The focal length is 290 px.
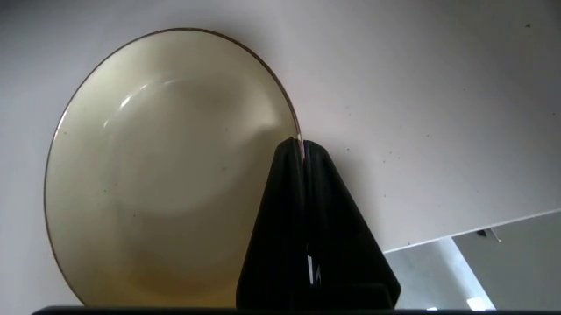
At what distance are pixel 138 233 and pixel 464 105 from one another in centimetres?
20.8

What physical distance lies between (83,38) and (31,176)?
0.12 m

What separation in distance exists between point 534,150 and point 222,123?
173 mm

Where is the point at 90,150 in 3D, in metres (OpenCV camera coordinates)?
(-0.118, -0.005, 0.180)

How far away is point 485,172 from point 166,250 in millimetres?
186

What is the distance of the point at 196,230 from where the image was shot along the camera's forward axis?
6.86 inches

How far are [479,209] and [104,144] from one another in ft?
0.73

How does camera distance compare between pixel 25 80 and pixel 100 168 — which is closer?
pixel 100 168

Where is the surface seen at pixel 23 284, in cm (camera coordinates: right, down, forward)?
(-18.4, 9.2, 20.7)

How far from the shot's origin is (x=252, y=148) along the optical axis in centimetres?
17.1

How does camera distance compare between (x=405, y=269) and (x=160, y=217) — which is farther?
(x=405, y=269)

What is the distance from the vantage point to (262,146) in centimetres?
16.8

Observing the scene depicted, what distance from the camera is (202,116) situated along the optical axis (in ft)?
0.60

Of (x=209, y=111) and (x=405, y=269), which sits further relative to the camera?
(x=405, y=269)

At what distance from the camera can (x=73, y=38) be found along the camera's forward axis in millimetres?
255

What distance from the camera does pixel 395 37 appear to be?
0.18 meters

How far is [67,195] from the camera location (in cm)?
16.8

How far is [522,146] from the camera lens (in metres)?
0.15

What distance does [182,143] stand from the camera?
0.603ft

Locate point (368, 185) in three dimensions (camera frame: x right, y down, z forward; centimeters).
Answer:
(5.2, 1.6, 16.5)

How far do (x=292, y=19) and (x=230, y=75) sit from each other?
2.68 inches

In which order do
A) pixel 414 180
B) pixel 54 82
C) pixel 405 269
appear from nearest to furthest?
pixel 414 180 < pixel 54 82 < pixel 405 269

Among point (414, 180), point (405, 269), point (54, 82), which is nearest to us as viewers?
point (414, 180)
